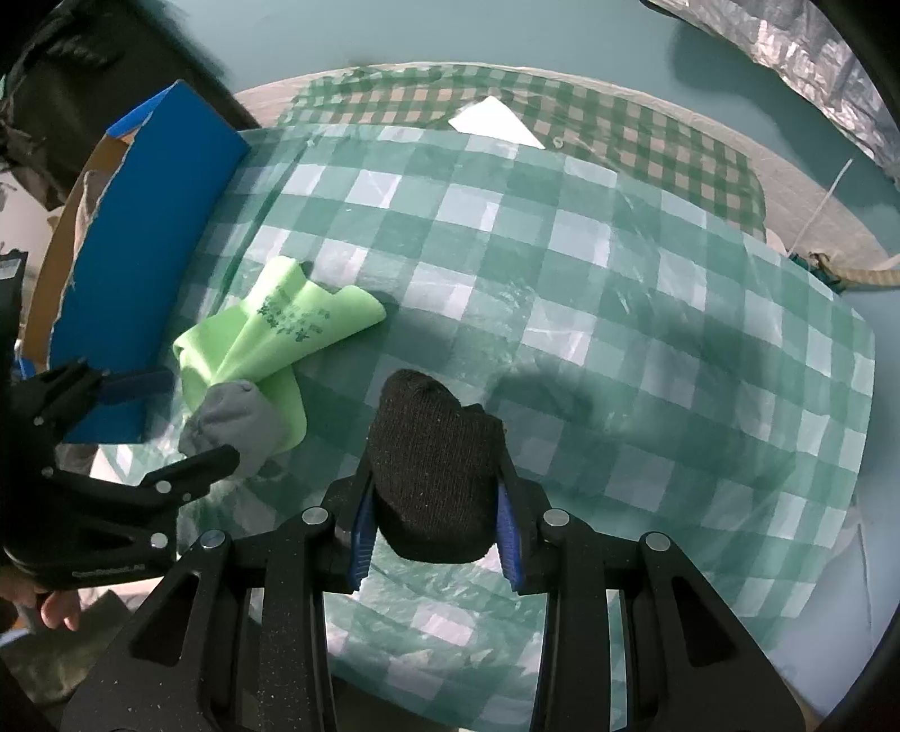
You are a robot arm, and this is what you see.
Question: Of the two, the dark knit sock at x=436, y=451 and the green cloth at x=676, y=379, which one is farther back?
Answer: green cloth

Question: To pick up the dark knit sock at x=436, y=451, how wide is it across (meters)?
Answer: 0.04

